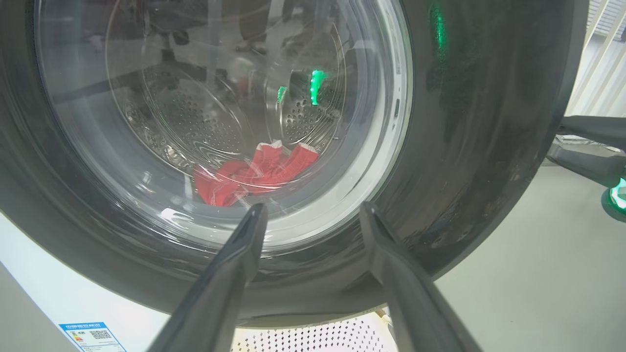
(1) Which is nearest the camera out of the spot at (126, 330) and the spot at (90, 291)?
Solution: spot at (90, 291)
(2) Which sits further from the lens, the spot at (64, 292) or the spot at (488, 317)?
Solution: spot at (488, 317)
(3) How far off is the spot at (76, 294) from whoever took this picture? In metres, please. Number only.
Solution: 0.306
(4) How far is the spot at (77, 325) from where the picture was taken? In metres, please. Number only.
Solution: 0.339
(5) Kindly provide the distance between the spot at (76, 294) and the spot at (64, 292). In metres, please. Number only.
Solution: 0.015
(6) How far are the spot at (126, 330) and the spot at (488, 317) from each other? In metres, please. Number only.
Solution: 0.725
